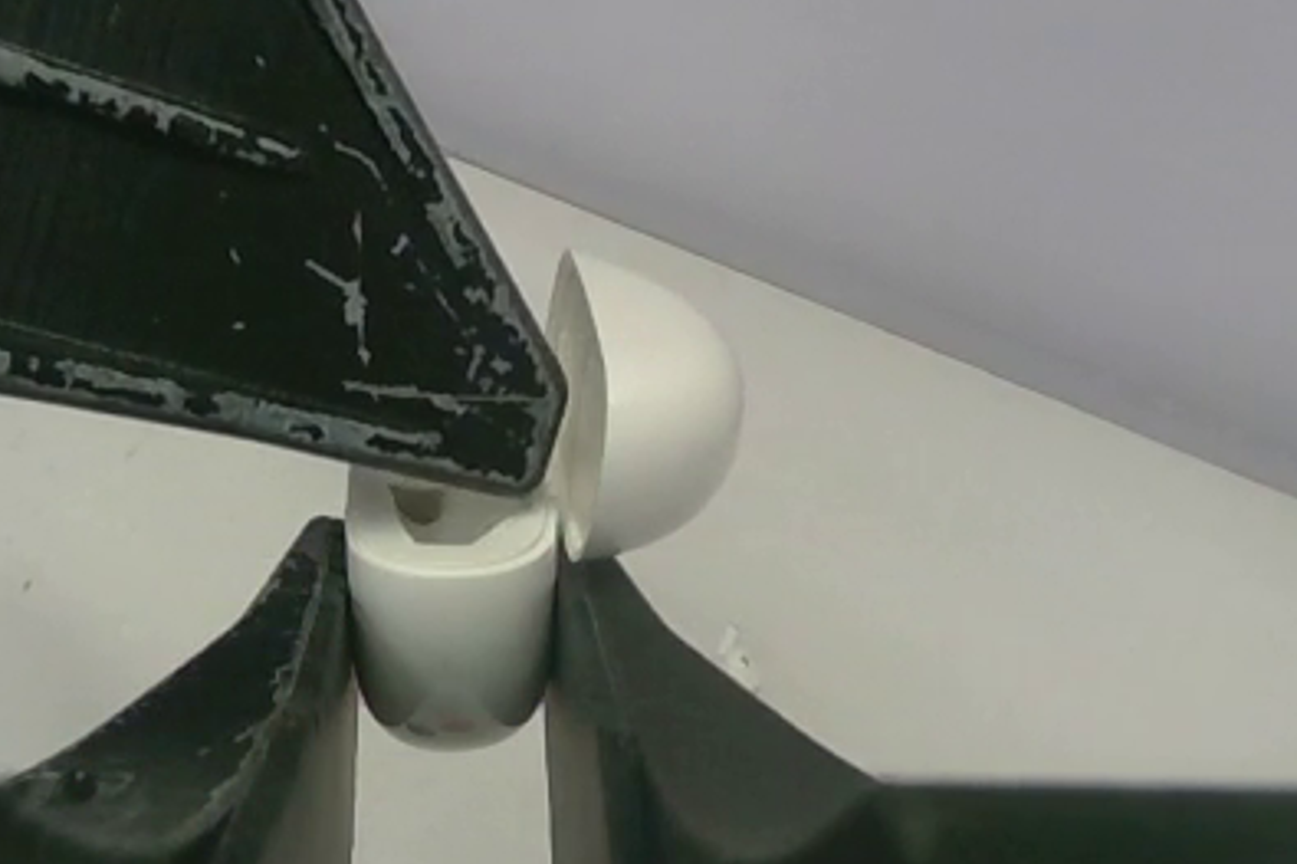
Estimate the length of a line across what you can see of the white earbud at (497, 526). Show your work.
Real size ≈ 4.9 cm
Endpoints: (364, 687), (685, 301)
Size in pixels = √((685 − 364)² + (687 − 301)²) = 502 px
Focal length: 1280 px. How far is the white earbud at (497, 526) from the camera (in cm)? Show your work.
Depth = focal length × real size / size in pixels = 1280 × 4.9 / 502 = 12.5 cm
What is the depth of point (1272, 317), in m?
0.563
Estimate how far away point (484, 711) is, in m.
0.122
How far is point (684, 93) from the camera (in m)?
0.746
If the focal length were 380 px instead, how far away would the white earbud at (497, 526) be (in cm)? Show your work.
Depth = focal length × real size / size in pixels = 380 × 4.9 / 502 = 3.7 cm
